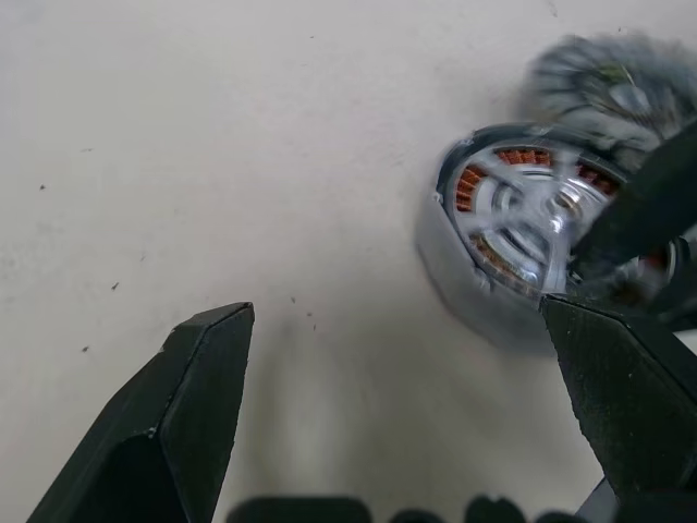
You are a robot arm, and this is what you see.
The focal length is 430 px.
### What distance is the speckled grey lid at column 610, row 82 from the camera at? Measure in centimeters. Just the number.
18.1

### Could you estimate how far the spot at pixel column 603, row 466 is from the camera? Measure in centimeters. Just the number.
8.0

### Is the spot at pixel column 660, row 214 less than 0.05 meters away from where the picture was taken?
No

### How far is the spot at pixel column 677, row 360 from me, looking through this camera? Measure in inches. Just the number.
2.6

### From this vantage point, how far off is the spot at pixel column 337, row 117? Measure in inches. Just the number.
7.9

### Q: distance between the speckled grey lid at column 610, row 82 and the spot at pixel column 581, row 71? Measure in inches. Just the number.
0.5

